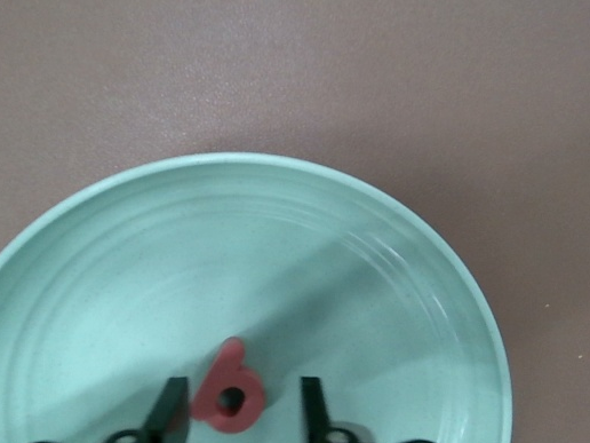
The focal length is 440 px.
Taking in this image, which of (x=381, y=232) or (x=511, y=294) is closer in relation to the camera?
(x=381, y=232)

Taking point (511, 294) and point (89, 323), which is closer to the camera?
point (89, 323)

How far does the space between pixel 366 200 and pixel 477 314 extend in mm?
57

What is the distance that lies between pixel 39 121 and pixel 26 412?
0.10m

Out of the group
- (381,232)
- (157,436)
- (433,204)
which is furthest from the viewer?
(433,204)

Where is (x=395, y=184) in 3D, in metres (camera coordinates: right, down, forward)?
(0.038, -0.014, 0.173)

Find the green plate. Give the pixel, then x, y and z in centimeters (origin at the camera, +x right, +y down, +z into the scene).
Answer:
(73, 263), at (-7.6, 1.5, 14.8)

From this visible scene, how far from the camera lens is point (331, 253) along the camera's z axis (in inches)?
6.42

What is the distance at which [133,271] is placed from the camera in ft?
0.51

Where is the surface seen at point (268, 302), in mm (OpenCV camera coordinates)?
(-10, 30, 165)

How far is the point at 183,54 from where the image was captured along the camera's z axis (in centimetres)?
15.6

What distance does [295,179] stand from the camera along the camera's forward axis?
144 millimetres

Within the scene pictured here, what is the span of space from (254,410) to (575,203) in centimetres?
15.1

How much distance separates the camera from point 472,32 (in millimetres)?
171

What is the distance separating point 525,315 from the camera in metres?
0.19

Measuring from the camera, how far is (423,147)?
17.3cm

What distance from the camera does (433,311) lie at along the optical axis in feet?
0.54

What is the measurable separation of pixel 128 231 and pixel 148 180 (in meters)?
0.02
